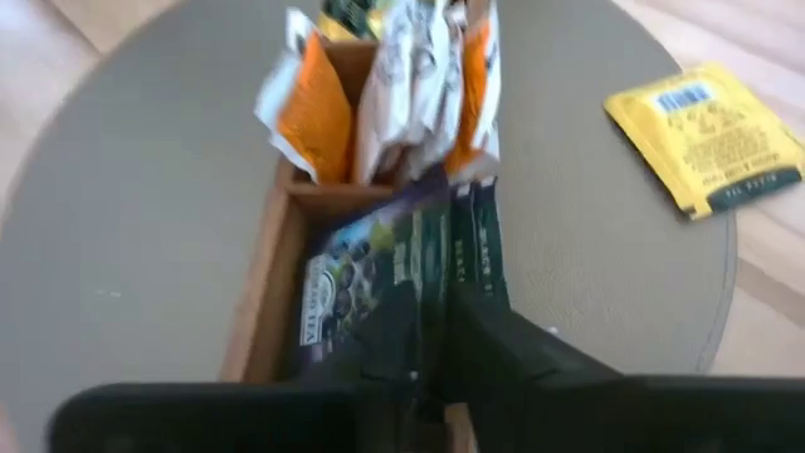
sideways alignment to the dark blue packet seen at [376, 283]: Left: 1.7 centimetres
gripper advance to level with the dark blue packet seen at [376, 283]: 1.2 centimetres
